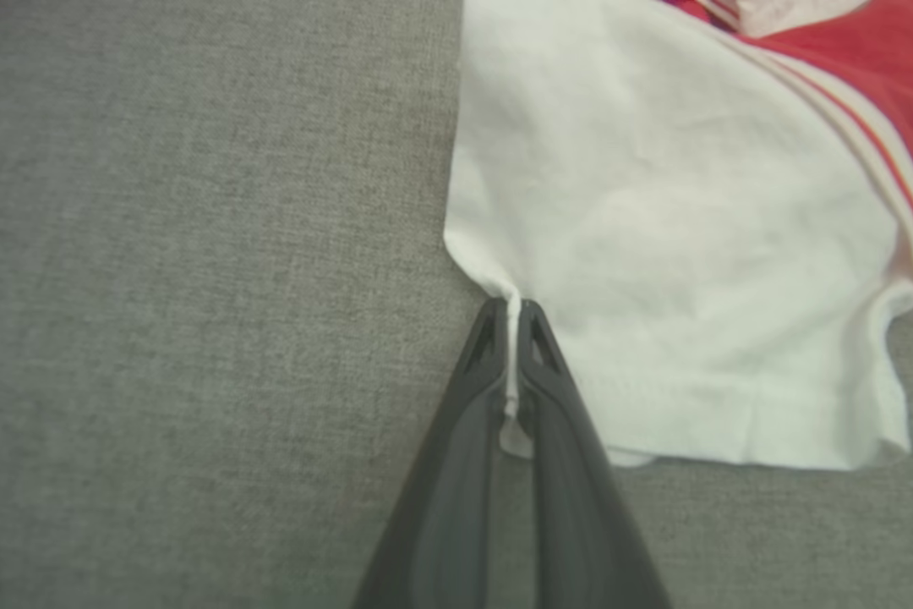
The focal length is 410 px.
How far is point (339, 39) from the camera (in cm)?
11.7
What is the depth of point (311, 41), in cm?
11.5
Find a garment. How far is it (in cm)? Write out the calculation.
Pixel: (677, 205)
Edge pixels: (715, 459), (725, 32)
Span in pixels = sqrt((725 - 715)**2 + (459 - 32)**2) = 427 px
True span ~ 9.7 cm
Distance from the camera = focal length * true span / span in pixels = 410 * 9.7 / 427 = 9.3 cm
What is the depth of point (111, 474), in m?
0.075
